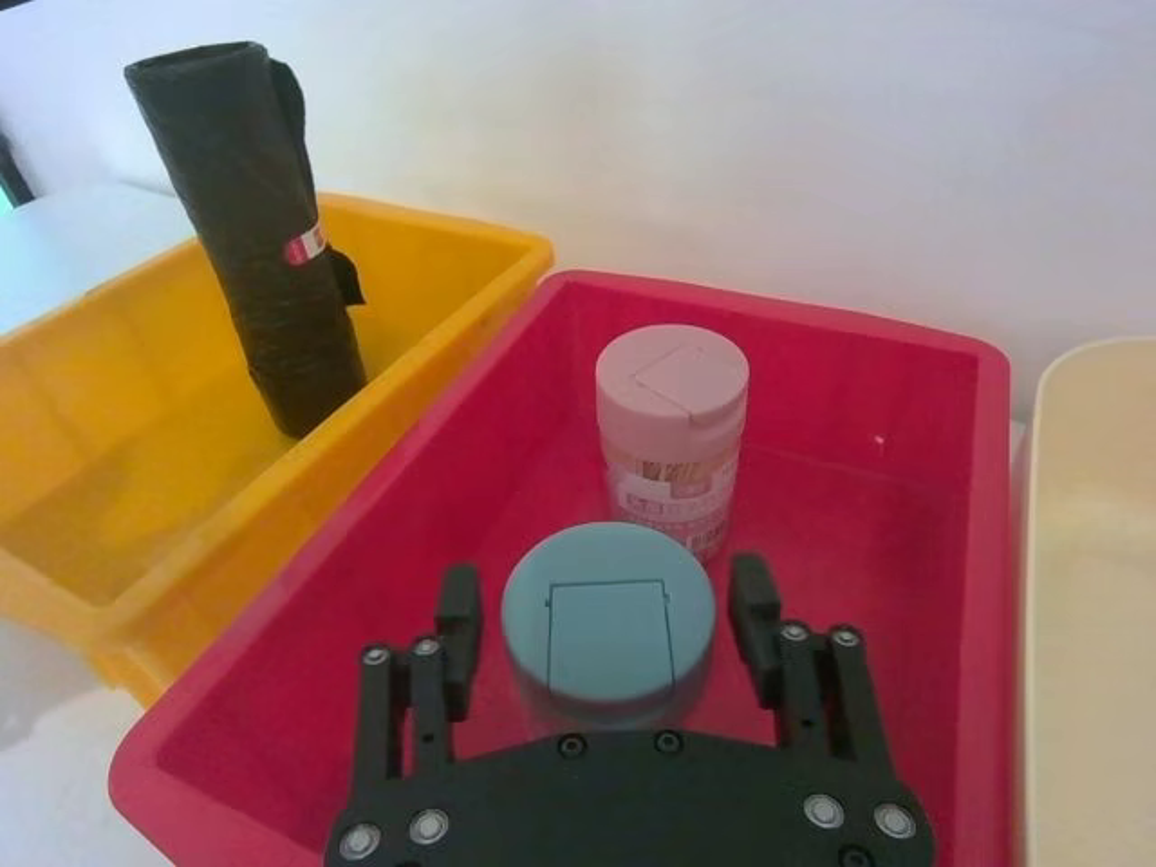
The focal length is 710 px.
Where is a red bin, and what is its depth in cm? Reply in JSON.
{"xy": [905, 522], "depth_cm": 27.7}
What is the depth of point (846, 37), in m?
0.273
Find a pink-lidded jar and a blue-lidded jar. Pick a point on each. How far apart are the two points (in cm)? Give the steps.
Pink-lidded jar: pixel (671, 436), depth: about 21.8 cm
Blue-lidded jar: pixel (600, 633), depth: about 15.6 cm
Gap in the image plane: about 4.9 cm
Depth gap = 21.8 - 15.6 = 6.2 cm
Total distance = sqrt(gap in the image plane^2 + depth gap^2) = sqrt(4.9^2 + 6.2^2) = 7.9 cm
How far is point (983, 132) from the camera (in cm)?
26.8
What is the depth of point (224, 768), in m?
0.176
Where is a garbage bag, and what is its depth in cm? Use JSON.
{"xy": [270, 237], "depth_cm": 26.8}
